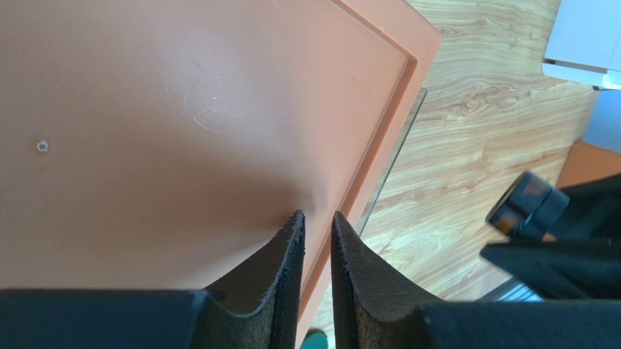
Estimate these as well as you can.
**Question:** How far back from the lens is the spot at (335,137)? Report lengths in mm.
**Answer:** 142 millimetres

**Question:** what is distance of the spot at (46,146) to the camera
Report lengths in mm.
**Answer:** 90 millimetres

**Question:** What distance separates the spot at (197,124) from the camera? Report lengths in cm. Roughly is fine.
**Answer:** 11 centimetres

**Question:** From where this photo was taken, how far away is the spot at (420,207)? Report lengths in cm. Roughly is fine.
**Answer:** 48 centimetres

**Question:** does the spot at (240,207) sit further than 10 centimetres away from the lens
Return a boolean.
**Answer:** True

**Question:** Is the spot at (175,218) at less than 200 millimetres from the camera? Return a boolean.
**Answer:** True

